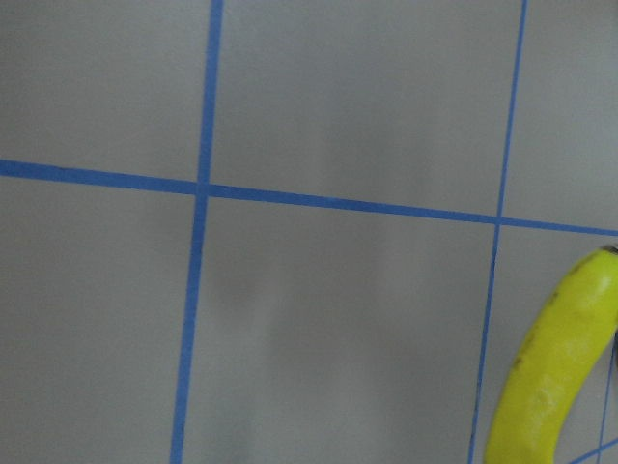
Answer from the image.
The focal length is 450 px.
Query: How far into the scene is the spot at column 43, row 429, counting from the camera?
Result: 30.6 centimetres.
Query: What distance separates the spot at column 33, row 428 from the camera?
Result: 30.2 centimetres.
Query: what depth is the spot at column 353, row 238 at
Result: 45.8 centimetres.
